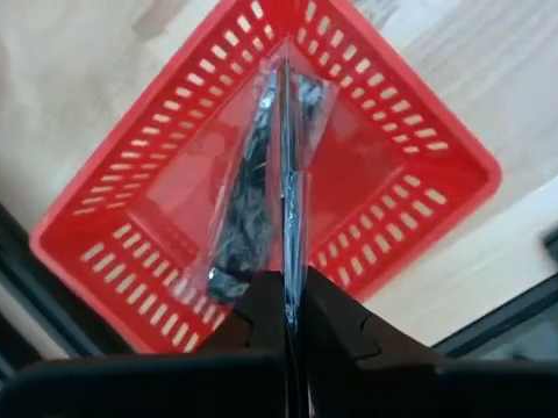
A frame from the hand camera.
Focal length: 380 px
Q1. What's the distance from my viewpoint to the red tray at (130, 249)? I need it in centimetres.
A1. It's about 19.7 cm away.

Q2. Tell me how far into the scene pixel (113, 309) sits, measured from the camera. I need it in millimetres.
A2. 166 mm from the camera.

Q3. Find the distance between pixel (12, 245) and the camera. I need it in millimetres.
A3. Pixel (12, 245) sits about 212 mm away.

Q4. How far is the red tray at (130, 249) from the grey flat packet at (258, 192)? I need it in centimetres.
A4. They're about 7.8 cm apart.

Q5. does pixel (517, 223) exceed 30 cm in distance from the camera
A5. no

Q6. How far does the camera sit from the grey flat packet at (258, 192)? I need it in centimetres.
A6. About 18.0 cm from the camera.

